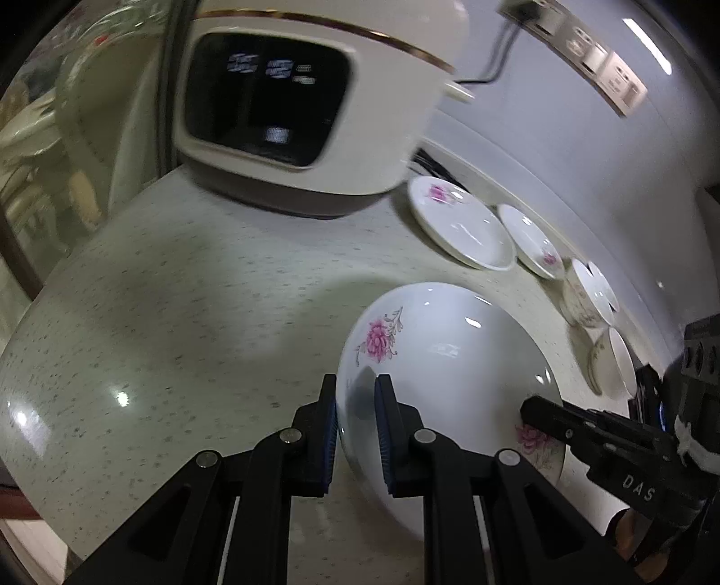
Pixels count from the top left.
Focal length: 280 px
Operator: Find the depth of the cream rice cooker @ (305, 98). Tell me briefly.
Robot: The cream rice cooker @ (305, 98) sits about 0.110 metres away.
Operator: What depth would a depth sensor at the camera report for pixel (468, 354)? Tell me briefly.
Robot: It's about 0.153 metres away.
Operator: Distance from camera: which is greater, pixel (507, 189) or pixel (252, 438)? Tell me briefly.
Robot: Pixel (507, 189) is the more distant one.
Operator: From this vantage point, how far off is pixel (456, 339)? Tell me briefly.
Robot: Close to 0.154 metres.
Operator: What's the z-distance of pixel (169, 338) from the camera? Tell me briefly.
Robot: Close to 0.122 metres.
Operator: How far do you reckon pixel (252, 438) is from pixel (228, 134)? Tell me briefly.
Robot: Close to 0.166 metres.
